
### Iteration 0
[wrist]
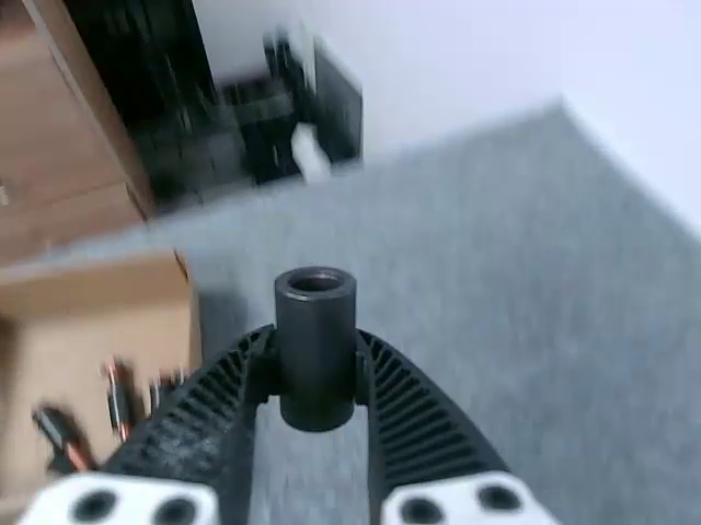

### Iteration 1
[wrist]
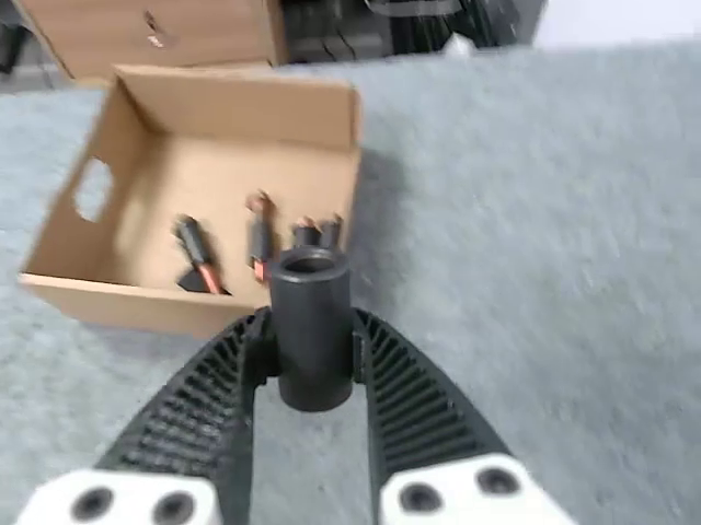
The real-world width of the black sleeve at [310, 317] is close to 0.020 meters.
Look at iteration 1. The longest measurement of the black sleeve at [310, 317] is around 0.044 meters.
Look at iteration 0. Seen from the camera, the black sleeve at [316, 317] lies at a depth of 0.117 meters.
